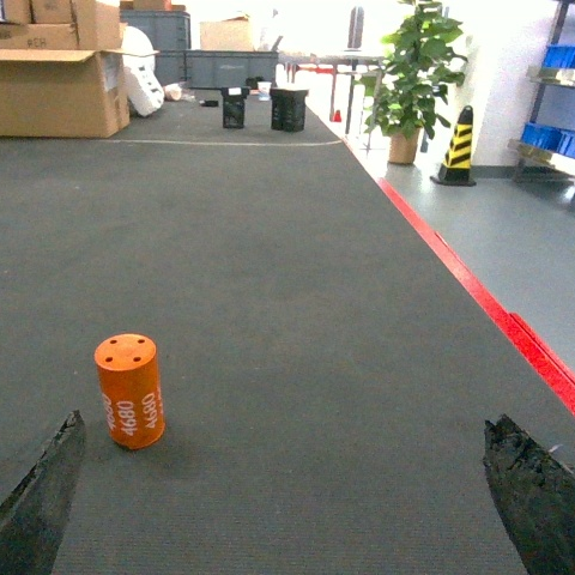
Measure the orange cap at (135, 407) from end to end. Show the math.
True size ≈ 9.0 cm
Edge pixels: (121, 335), (144, 447)
Size in pixels = sqrt((144 - 121)^2 + (447 - 335)^2) = 114 px
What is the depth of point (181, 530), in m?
0.31
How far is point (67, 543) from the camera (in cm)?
30.2
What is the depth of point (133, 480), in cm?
34.6
